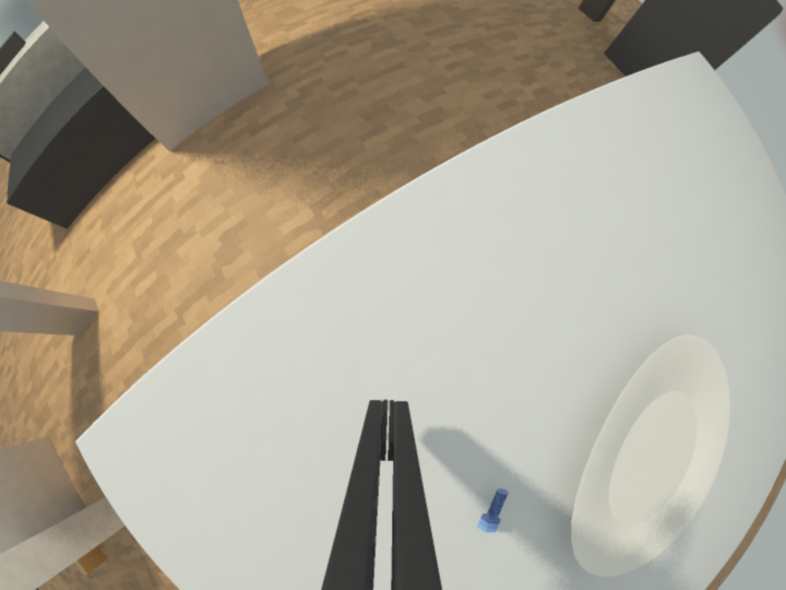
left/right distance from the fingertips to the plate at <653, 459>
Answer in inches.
Right by 8.2 in
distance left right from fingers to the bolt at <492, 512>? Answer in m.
Right by 0.062 m
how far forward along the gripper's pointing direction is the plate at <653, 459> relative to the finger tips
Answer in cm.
0.5 cm
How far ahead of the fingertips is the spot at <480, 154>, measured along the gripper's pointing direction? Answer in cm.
7.5 cm
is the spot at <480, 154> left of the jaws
Nope
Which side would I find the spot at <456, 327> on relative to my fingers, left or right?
Right
